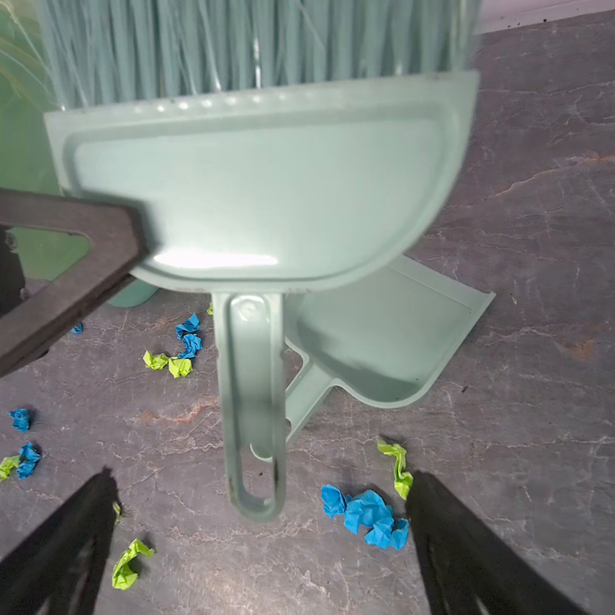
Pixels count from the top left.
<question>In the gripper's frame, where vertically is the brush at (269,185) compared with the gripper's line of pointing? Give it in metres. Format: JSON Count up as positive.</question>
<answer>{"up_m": 0.070}</answer>
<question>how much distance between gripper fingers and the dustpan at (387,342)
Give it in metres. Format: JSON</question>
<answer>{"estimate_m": 0.227}</answer>
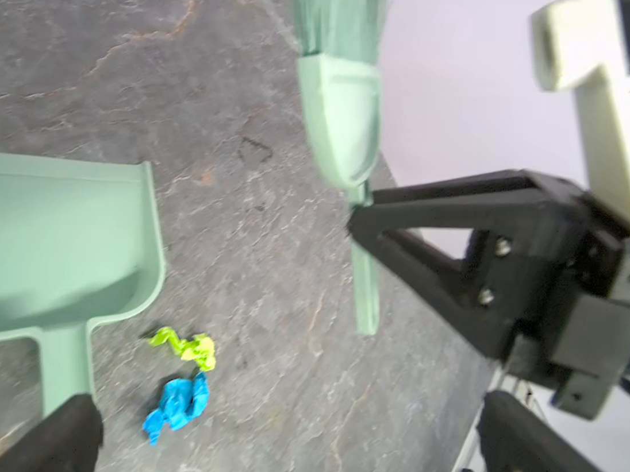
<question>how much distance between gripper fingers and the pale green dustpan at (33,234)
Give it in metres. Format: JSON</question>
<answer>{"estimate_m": 0.251}</answer>
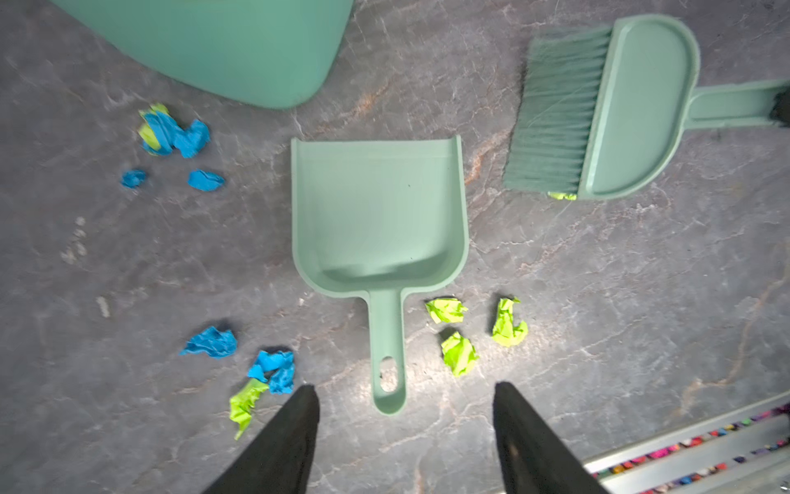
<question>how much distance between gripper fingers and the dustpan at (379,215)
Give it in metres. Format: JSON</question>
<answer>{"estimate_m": 0.172}</answer>
